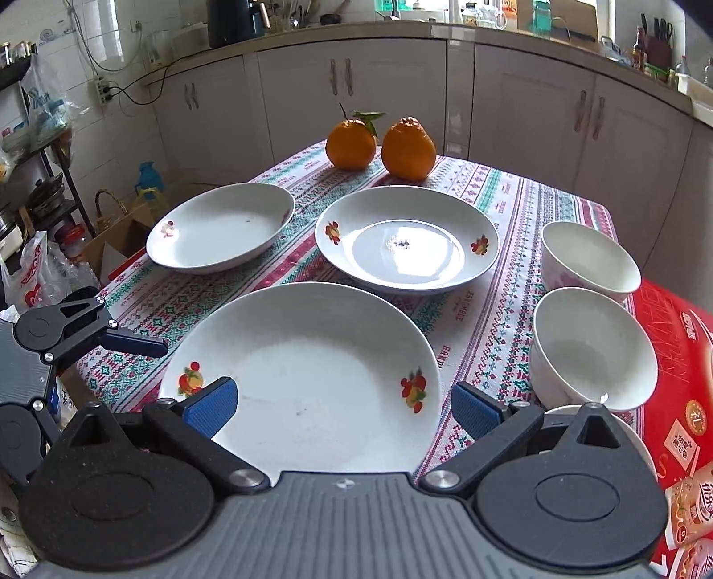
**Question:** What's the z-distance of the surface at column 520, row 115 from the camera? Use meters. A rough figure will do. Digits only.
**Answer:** 0.79

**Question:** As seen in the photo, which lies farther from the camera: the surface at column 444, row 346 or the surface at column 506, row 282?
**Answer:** surface at column 506, row 282

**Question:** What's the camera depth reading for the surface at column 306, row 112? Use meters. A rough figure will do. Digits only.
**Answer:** 1.13

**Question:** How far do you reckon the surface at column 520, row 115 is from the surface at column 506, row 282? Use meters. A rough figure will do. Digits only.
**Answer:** 0.83

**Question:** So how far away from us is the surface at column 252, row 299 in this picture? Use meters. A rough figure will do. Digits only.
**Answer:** 0.25

